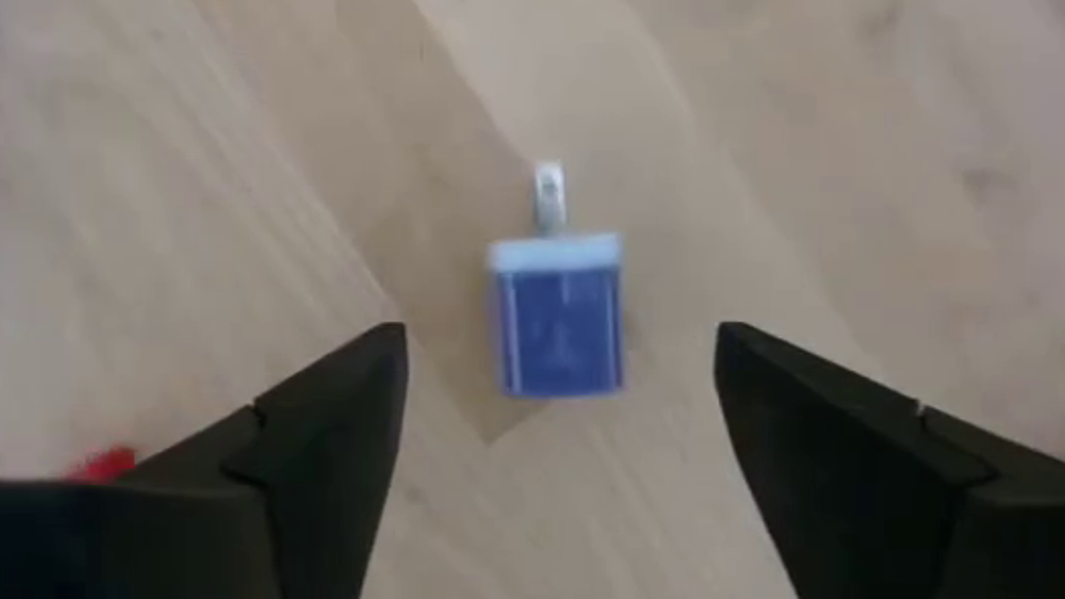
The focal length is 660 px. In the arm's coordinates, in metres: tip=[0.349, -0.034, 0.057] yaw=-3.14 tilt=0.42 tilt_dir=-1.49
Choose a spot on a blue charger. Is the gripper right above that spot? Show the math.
Blue charger: pixel (556, 314)
Spot straight below the gripper: (550, 331)
Offset right in the image ≈ 0.001 m
Offset up in the image ≈ 0.004 m
Image right, in the arm's axes = (cos(yaw), sin(yaw)) = (cos(-3.14), sin(-3.14)) = (-1.000, -0.002)
Image up, in the arm's axes = (-sin(yaw), cos(yaw)) = (0.002, -1.000)
Move = offset right * image right + offset up * image up = 0.001 * (-1.000, -0.002) + 0.004 * (0.002, -1.000) = (-0.001, -0.004) m
Goal = tip + move = (0.349, -0.034) + (-0.001, -0.004) = (0.348, -0.038) m
Distance to move = sqrt((-0.001)^2 + (-0.004)^2) = 0.004 m
Lined up (within 0.02 m)? 0.004 < 0.02, so yes
